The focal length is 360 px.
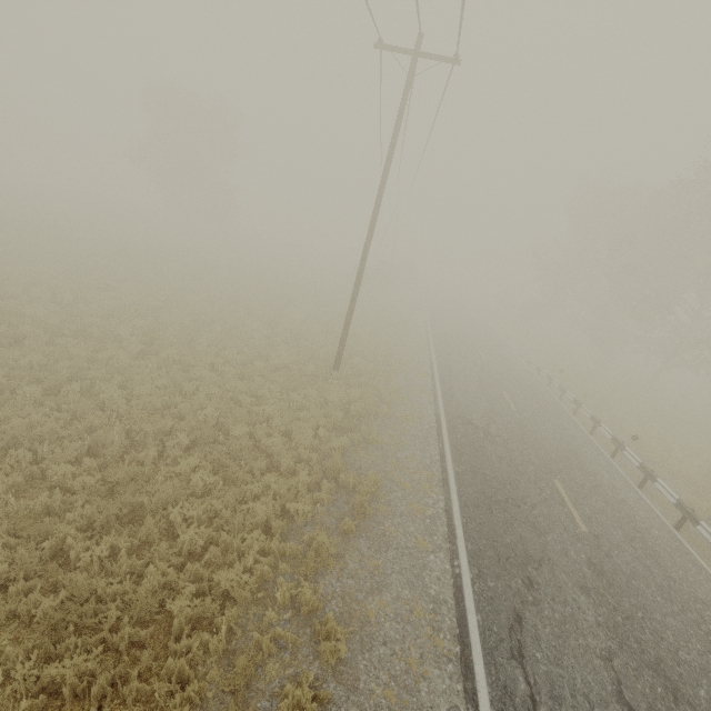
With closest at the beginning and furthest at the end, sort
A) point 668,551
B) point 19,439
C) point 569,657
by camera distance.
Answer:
point 569,657
point 19,439
point 668,551

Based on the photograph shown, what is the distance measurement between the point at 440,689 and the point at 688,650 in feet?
18.2

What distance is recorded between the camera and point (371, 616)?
6.21m

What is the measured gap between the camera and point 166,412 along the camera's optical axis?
32.9 feet

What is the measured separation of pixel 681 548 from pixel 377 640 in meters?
10.1

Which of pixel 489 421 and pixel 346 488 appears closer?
pixel 346 488

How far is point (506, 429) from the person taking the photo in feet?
47.2

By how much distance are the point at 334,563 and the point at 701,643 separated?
7.73 meters

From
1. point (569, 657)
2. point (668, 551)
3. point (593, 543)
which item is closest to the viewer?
point (569, 657)

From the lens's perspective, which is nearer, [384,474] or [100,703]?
[100,703]

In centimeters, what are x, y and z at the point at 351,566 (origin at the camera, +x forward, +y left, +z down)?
(711, 8, 421)

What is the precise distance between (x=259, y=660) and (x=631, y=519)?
451 inches

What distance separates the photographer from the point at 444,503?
9523mm

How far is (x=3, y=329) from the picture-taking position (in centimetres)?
1128

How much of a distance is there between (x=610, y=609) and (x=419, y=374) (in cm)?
1171

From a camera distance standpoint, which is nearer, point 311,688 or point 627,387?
point 311,688

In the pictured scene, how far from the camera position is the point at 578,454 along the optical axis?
14.1 metres

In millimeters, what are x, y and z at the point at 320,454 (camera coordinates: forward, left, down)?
(10328, 1017, 2889)

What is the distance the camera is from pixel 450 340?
2631 cm

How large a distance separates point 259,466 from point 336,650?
4.45 m
